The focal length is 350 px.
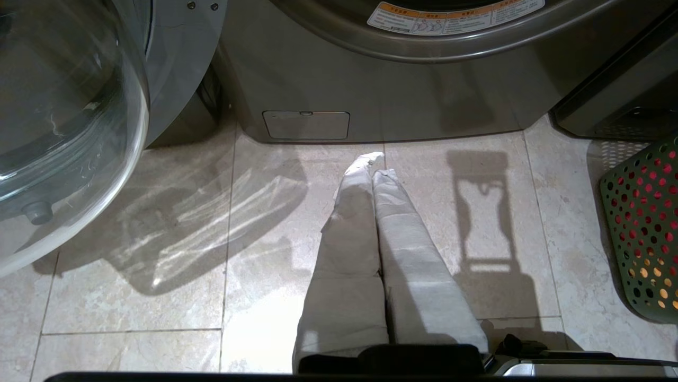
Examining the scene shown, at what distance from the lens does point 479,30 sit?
0.50 meters

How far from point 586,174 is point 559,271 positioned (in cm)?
23.6

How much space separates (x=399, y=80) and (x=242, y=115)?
30.0 cm

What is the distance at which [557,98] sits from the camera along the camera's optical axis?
2.175 ft

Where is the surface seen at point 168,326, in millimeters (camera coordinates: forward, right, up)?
(651, -324, -247)

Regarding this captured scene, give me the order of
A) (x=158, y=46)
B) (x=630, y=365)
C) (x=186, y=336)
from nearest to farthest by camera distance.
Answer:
(x=158, y=46)
(x=630, y=365)
(x=186, y=336)

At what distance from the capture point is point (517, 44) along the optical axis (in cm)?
49.7

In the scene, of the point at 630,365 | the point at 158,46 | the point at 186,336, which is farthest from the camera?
the point at 186,336

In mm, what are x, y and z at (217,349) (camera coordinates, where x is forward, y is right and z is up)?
(642, -227, -286)

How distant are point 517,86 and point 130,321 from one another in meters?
0.83

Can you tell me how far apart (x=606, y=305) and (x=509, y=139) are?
0.39 metres

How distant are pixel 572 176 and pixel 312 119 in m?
0.59

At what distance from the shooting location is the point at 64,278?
26.33 inches

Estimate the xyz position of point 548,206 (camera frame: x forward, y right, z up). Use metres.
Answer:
(0.746, 0.455, -0.022)

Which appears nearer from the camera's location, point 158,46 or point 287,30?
point 158,46

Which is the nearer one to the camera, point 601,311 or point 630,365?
point 630,365

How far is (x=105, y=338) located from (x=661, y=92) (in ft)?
3.68

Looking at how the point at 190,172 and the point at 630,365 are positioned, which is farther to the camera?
the point at 190,172

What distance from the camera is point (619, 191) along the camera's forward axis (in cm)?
68.9

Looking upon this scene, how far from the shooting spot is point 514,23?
489 mm

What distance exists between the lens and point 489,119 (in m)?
0.71

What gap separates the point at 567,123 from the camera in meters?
0.76

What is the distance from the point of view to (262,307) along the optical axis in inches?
26.20
